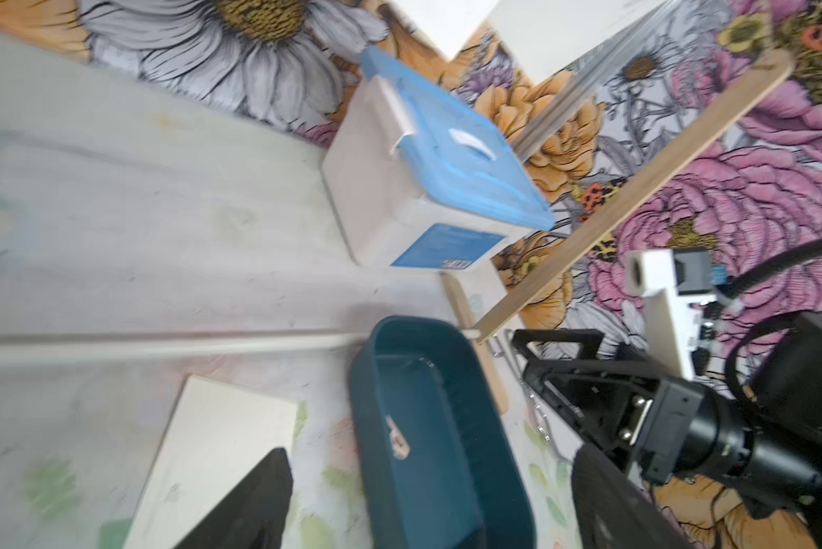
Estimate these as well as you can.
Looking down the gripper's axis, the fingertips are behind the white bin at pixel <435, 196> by 307 millimetres.
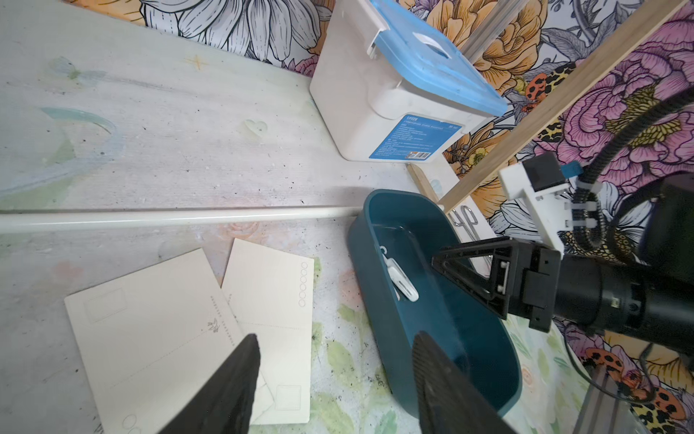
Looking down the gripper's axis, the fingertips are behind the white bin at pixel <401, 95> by 294 millimetres.
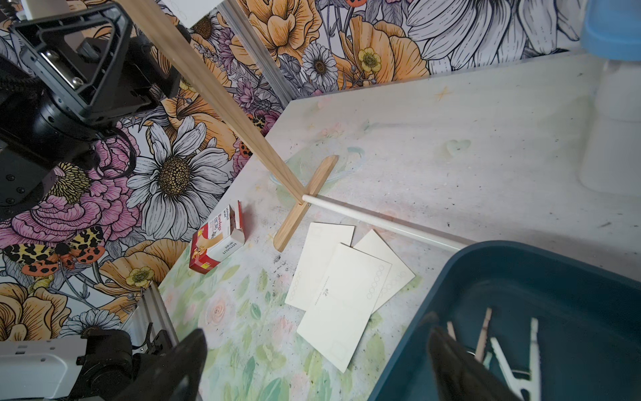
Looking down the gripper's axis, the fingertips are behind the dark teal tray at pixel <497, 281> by 121 millimetres.
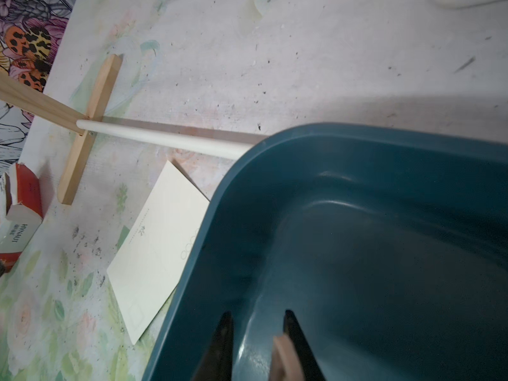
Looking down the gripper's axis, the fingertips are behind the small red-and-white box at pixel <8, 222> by 212 millimetres.
